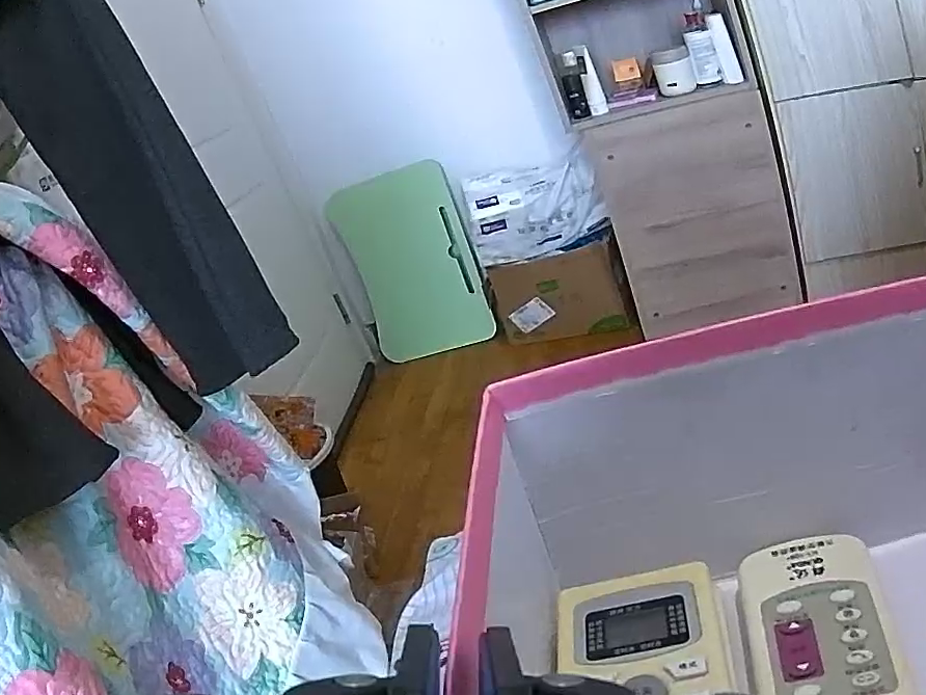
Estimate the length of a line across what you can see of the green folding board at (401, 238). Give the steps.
Physical span: about 58.1 cm
Edges: (378, 176), (444, 350)
Span in pixels = sqrt((444 - 378)^2 + (350 - 176)^2) = 186 px
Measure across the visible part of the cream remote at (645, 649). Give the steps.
Physical span: about 5.5 cm
Edges: (558, 668), (725, 632)
Span in pixels = sqrt((725 - 558)^2 + (668 - 632)^2) = 171 px
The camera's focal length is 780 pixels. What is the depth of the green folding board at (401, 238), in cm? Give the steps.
Distance from the camera = focal length * physical span / span in pixels = 780 * 58.1 / 186 = 243.6 cm
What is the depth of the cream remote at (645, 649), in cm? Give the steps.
Distance from the camera = focal length * physical span / span in pixels = 780 * 5.5 / 171 = 25.1 cm
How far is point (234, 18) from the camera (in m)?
1.93
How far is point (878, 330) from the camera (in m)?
0.22
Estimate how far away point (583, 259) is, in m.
2.01
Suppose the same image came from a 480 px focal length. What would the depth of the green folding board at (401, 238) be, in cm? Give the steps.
Distance from the camera = focal length * physical span / span in pixels = 480 * 58.1 / 186 = 149.9 cm
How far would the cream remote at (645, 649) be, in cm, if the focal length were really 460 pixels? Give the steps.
Distance from the camera = focal length * physical span / span in pixels = 460 * 5.5 / 171 = 14.8 cm
